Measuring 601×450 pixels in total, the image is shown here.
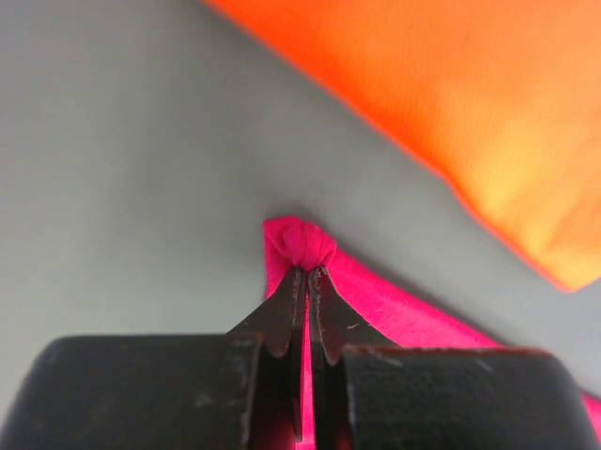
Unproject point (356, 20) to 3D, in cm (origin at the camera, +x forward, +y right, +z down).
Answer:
(10.1, 1.4, -5.7)

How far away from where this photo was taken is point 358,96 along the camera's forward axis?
11.3cm

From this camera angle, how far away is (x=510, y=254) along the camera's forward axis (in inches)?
6.57

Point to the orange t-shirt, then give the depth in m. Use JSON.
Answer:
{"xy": [470, 104], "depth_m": 0.113}

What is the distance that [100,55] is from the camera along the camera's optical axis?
0.112 metres

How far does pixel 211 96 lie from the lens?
0.400 ft

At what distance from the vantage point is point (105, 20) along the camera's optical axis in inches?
4.29

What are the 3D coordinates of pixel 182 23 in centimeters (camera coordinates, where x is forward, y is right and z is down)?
(11.2, -3.8, -6.3)

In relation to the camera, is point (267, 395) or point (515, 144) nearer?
point (267, 395)

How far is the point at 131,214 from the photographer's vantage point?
0.134m

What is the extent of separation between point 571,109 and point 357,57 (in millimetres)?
77

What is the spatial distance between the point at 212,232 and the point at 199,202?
0.013m

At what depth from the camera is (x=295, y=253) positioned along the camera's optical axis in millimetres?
141

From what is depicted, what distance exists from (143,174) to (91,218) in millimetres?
26

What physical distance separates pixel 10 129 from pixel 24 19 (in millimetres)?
34

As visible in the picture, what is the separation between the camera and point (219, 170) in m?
0.132

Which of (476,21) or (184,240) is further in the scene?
(184,240)

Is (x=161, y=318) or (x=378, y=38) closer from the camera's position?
(x=378, y=38)
